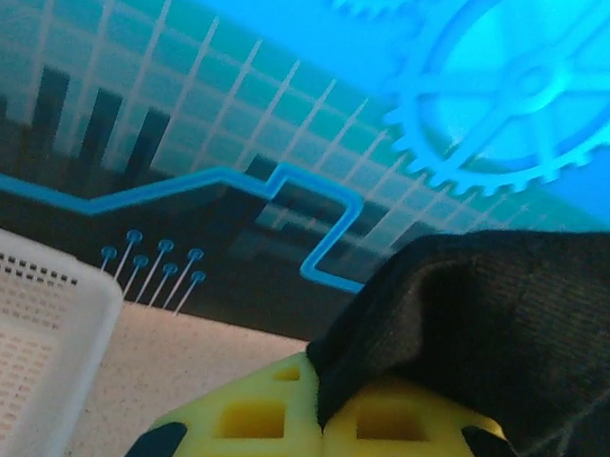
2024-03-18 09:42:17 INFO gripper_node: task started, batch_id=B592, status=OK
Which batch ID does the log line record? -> The batch ID recorded is B592.
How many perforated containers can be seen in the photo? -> Just one.
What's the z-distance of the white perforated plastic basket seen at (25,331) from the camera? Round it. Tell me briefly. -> Looks like 19 inches.
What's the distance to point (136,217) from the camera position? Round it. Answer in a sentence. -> Point (136,217) sits about 19 inches away.
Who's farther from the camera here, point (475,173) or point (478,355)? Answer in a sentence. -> Point (475,173) lies farther out.
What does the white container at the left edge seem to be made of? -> It seems to be made of plastic.
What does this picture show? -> A yellow gripper holds dark fabric over a pale speckled surface, beside a white perforated basket and a blue and black backdrop patterned with gears and circuit-like lines.
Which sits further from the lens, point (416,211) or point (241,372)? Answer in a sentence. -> I'd go with point (241,372).
